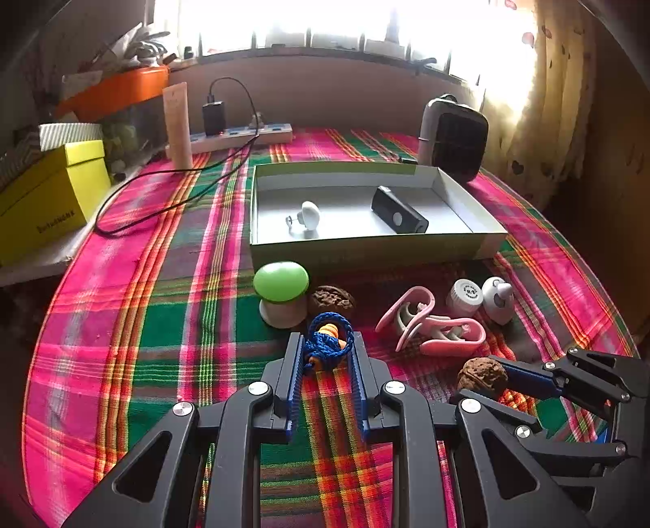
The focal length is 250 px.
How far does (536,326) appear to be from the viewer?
0.17 meters

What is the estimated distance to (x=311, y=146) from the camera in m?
0.41

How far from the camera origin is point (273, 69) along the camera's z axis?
0.45 m

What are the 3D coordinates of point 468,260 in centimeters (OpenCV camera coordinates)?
(14.1, -1.5, 21.7)

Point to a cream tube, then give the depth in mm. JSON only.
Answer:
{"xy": [178, 126], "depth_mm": 275}

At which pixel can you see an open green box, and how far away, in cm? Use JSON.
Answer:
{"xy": [366, 250], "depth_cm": 17.9}

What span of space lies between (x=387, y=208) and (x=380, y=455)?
21.1 cm

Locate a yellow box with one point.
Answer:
[45,199]

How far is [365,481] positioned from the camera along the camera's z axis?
9.5cm

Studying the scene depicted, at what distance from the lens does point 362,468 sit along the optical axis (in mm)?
100

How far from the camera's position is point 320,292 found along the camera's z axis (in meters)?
0.15

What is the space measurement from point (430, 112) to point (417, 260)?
0.26 m

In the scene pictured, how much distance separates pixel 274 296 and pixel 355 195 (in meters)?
0.19

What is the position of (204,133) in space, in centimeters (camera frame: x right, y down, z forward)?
(-23.3, -27.8, 38.8)

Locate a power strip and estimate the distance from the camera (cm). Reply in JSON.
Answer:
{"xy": [240, 136], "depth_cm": 39.2}

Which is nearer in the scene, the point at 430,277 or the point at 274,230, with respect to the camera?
the point at 430,277

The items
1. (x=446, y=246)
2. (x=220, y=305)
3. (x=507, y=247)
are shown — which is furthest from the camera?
(x=507, y=247)

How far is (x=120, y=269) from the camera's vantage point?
7.08 inches

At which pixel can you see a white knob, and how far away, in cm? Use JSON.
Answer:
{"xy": [310, 215], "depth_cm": 21.1}

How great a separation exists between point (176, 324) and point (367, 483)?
0.512ft

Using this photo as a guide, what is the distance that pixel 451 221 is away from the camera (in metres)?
0.26

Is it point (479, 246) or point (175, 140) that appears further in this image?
point (175, 140)
